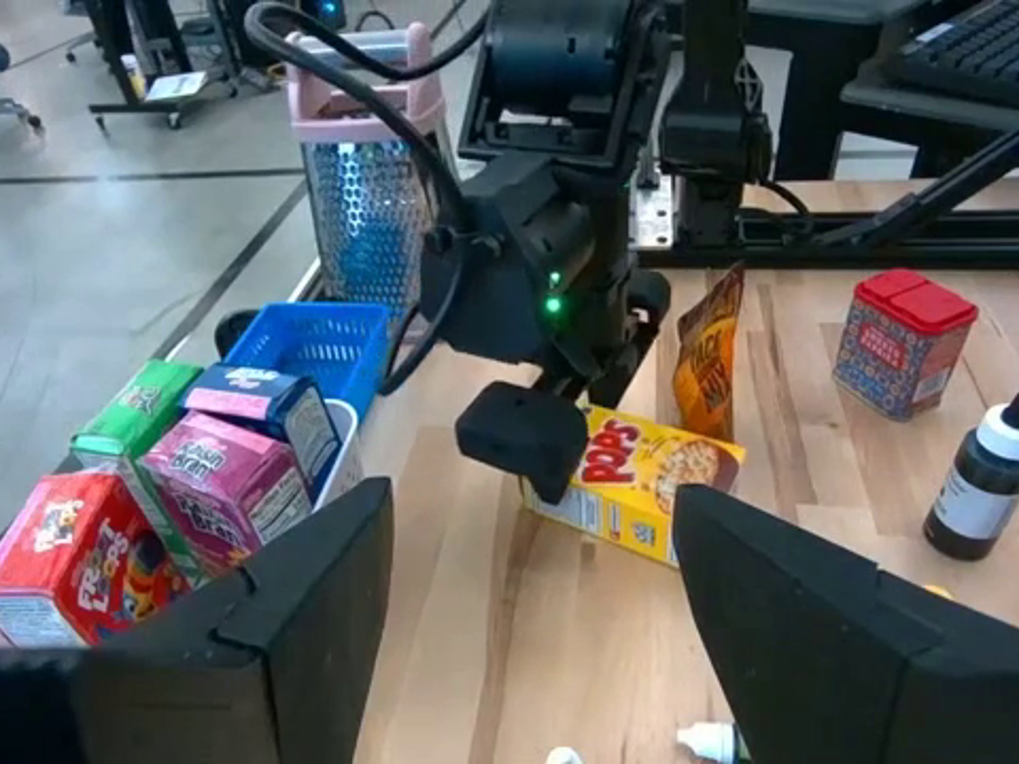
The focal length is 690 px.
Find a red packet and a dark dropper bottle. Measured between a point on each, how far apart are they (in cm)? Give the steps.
Red packet: pixel (903, 338), depth ≈ 44.8 cm
Dark dropper bottle: pixel (981, 467), depth ≈ 35.3 cm
Difference in the image plane ≈ 7.6 cm
Depth difference = 44.8 − 35.3 = 9.5 cm
Distance = √(difference in the image plane² + depth difference²) = √(7.6² + 9.5²) = 12.2 cm
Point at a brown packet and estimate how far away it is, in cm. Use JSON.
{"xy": [707, 366], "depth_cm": 44.4}
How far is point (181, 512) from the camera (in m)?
0.353
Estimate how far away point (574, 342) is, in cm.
36.0
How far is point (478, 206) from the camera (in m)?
0.261
